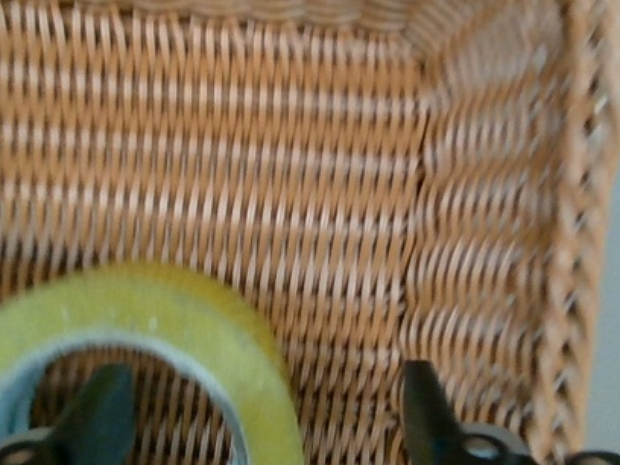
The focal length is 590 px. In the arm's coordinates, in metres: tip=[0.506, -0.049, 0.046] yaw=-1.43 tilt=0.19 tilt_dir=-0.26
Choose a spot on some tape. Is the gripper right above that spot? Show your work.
Tape: at (259, 362)
Where the gripper would land: (266, 383)
Gap right in the picture: about -0.002 m
Gap up in the picture: about 0.007 m
Picture right, in the arm's axes = (cos(yaw), sin(yaw)) = (cos(-1.43), sin(-1.43)) = (0.140, -0.990)
Picture up, in the arm's axes = (-sin(yaw), cos(yaw)) = (0.990, 0.140)
Move = gap right * picture right + gap up * picture up = -0.002 * (0.140, -0.990) + 0.007 * (0.990, 0.140) = (0.007, 0.003) m
Goal = tip + move = (0.506, -0.049) + (0.007, 0.003) = (0.513, -0.046) m
Distance to move = sqrt(0.007^2 + 0.003^2) = 0.008 m
Lined up (within 0.02 m)? 0.008 < 0.02, so yes
